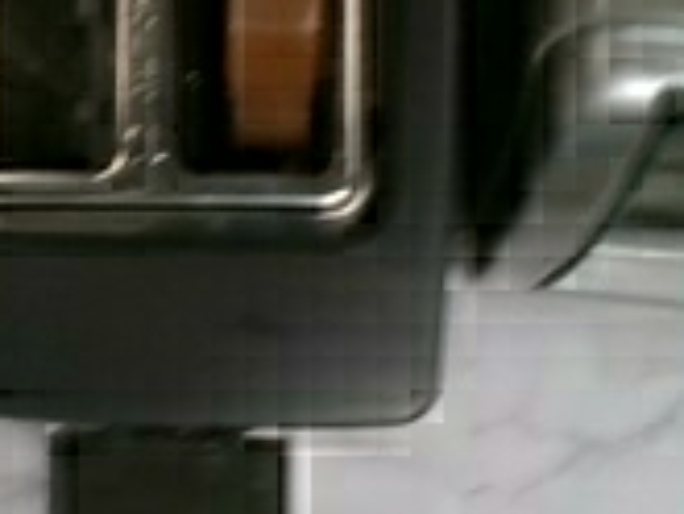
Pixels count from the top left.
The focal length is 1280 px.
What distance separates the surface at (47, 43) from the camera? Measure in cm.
35.6 centimeters

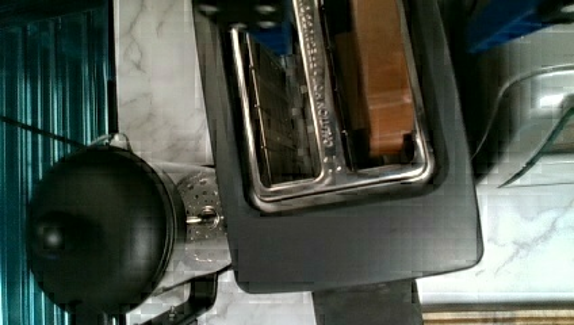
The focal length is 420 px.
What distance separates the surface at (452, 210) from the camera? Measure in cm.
20.4 centimeters

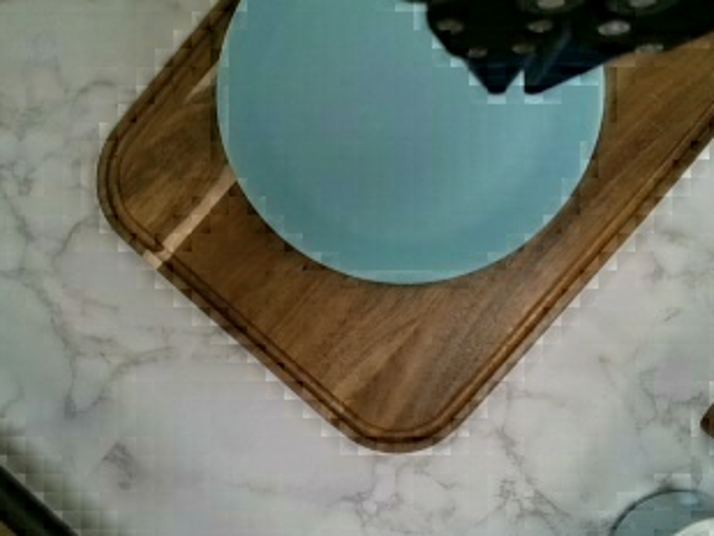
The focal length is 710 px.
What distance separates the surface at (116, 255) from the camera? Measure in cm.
51.2 centimeters

